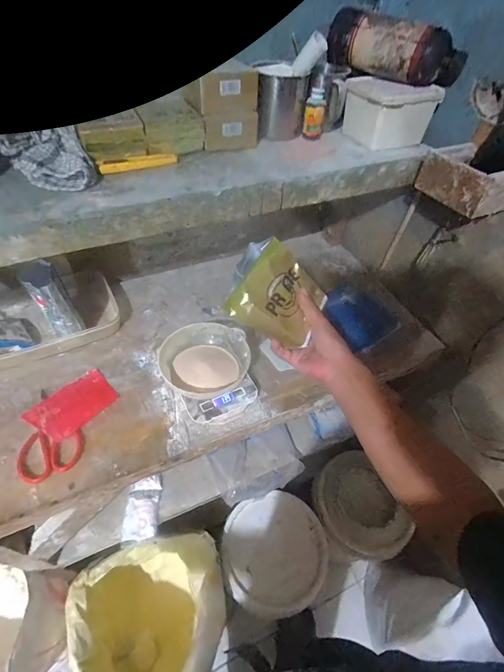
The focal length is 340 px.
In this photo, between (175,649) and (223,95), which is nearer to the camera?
(223,95)

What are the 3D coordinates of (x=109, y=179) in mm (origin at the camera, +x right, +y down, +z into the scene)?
(-234, -255, 557)

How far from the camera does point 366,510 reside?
39.23 inches

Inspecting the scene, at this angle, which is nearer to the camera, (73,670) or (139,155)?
(139,155)

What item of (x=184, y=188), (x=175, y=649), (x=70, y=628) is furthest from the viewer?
(x=175, y=649)

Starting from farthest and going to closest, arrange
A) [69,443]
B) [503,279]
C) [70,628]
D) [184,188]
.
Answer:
[70,628] → [503,279] → [69,443] → [184,188]

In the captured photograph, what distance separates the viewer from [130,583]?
3.279 feet

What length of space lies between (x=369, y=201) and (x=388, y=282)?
0.718ft

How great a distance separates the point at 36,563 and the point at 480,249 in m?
1.116

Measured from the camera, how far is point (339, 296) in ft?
2.883

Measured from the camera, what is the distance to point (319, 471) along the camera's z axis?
1072mm

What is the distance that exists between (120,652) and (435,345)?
1.163 metres

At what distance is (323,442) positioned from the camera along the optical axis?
97.1 centimetres

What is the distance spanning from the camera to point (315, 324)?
0.520 m

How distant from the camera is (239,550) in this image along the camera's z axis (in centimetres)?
95.3

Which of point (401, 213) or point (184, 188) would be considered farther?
point (401, 213)

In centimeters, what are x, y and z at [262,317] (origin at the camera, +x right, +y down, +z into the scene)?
(1.4, -2.6, 49.3)

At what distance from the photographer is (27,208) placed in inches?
18.60

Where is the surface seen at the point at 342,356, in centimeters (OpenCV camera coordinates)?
(13.3, 3.0, 49.8)

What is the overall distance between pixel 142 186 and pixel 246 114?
247mm

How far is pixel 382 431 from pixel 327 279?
1.785 ft

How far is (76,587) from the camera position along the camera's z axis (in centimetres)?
77.9

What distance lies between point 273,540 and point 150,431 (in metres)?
0.594
